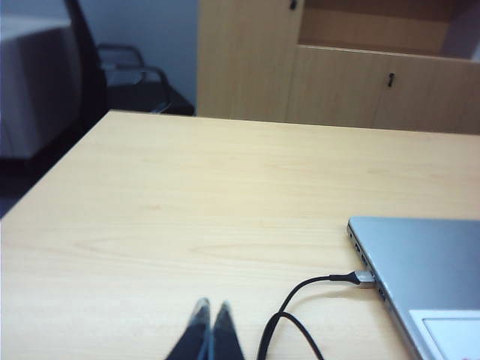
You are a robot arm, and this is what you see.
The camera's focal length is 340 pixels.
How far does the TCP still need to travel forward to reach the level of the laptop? Approximately 185 mm
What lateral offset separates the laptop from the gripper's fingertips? 175 mm right
